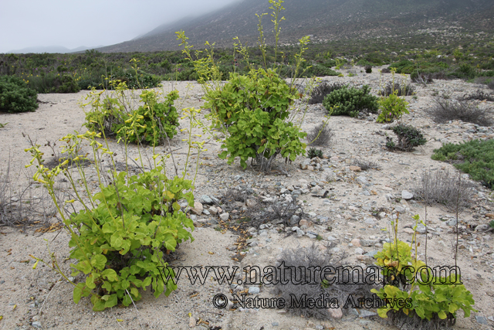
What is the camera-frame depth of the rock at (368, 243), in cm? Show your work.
Opposite edges: (359, 241), (376, 242)
True span across the view ≈ 15.8 cm
Apparent span = √((376 - 359)² + (242 - 241)²) = 17 px
Focal length ≈ 290 px
Distance = focal length · true span / apparent span = 290 · 15.8 / 17 = 269.5 cm
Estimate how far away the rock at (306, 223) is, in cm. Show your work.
Opposite edges: (299, 222), (313, 224)
True span across the view ≈ 15.1 cm
Apparent span = √((313 - 299)² + (224 - 222)²) = 14 px
Distance = focal length · true span / apparent span = 290 · 15.1 / 14 = 312.8 cm
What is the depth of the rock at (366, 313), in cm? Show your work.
Opposite edges: (358, 313), (377, 313)
True span across the view ≈ 12.3 cm
Apparent span = 377 - 358 = 19 px
Distance = focal length · true span / apparent span = 290 · 12.3 / 19 = 187.7 cm
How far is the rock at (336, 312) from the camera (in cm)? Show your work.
Opposite edges: (328, 313), (342, 313)
True span across the view ≈ 9.3 cm
Apparent span = 342 - 328 = 14 px
Distance = focal length · true span / apparent span = 290 · 9.3 / 14 = 192.6 cm
